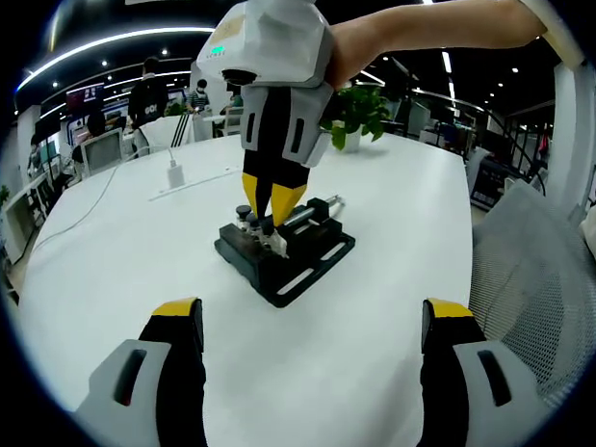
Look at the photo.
1. the spot at pixel (365, 171) or the spot at pixel (444, 249) nearer to camera
Format: JSON
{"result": "spot at pixel (444, 249)"}
2. closer to camera: the spot at pixel (250, 105) or the spot at pixel (315, 193)? Format: JSON
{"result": "spot at pixel (250, 105)"}
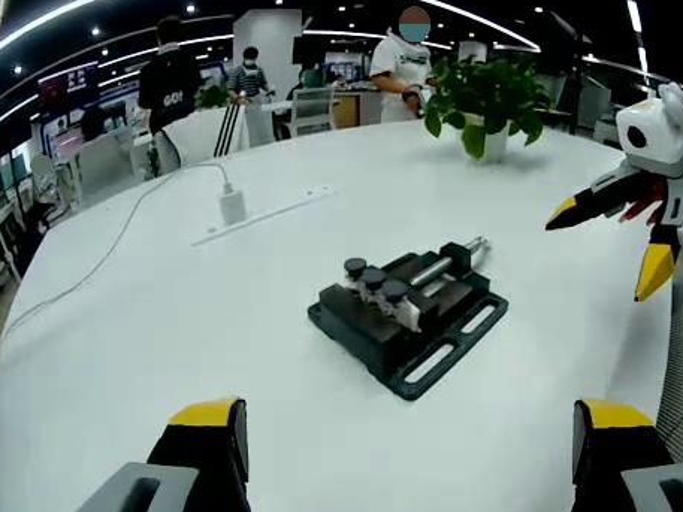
3. the spot at pixel (266, 464) or the spot at pixel (319, 100) nearer to camera
Format: JSON
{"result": "spot at pixel (266, 464)"}
4. closer to camera: the spot at pixel (619, 361) or the spot at pixel (626, 296)? Format: JSON
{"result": "spot at pixel (619, 361)"}
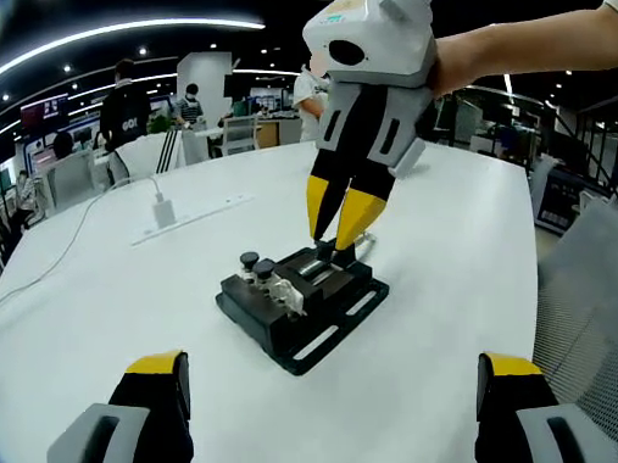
5. the spot at pixel (482, 202) or the spot at pixel (326, 188) nearer to camera
Format: JSON
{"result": "spot at pixel (326, 188)"}
6. closer to camera: the spot at pixel (184, 83) or the spot at pixel (454, 316)? Format: JSON
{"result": "spot at pixel (454, 316)"}
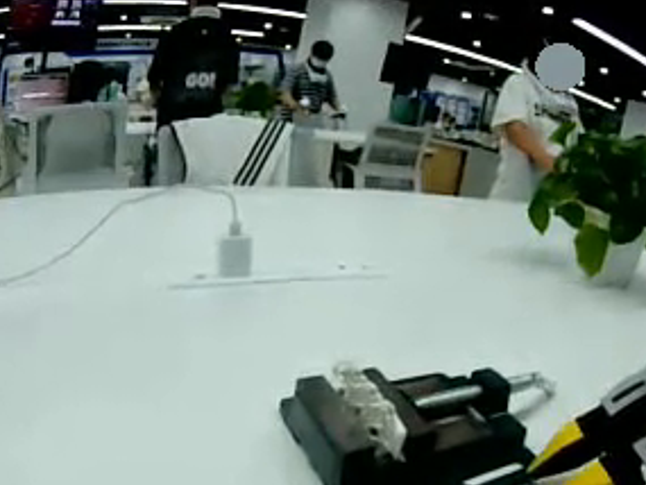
7. the spot at pixel (465, 100) or the spot at pixel (445, 343) nearer to camera
Format: JSON
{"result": "spot at pixel (445, 343)"}
8. closer to camera: the spot at pixel (345, 23) or the spot at pixel (404, 84)? Format: JSON
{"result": "spot at pixel (404, 84)"}
